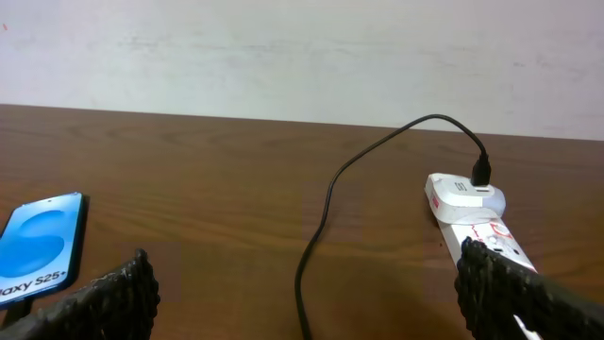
Input: To get my fingers lined up with the phone near [41, 239], which way and how far do I move sideways?
Output: Should be 27.6 centimeters to the left.
